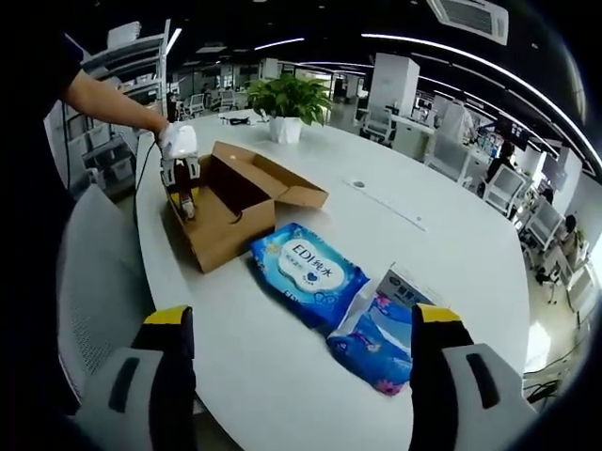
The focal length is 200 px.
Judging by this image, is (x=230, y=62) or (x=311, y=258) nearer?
(x=311, y=258)

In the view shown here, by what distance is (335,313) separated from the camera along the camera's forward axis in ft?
0.798

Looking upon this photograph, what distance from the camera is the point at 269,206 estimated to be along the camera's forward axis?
1.087 feet

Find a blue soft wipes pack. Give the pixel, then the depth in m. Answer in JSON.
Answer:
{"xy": [306, 268], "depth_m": 0.294}

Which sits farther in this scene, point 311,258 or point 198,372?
point 311,258

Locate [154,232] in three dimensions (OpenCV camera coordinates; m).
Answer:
(-0.335, 0.023, 0.361)

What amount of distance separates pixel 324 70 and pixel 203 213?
280.23 inches

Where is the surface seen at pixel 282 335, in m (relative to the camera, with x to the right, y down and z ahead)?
(-0.027, 0.157, 0.241)

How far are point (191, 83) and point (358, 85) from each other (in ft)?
17.849

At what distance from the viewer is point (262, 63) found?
5059 mm

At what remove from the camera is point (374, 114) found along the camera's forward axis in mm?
2957

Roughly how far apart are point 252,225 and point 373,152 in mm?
793

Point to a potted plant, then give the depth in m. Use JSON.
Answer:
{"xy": [287, 103], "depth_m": 0.699}

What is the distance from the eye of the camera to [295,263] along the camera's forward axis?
0.984 feet

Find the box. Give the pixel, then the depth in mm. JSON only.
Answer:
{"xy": [222, 230], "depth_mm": 283}

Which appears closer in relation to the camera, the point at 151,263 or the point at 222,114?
the point at 151,263

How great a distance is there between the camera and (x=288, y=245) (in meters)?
0.328

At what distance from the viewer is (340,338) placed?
0.218 meters

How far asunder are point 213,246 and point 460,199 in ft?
2.882

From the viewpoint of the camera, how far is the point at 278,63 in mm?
5107
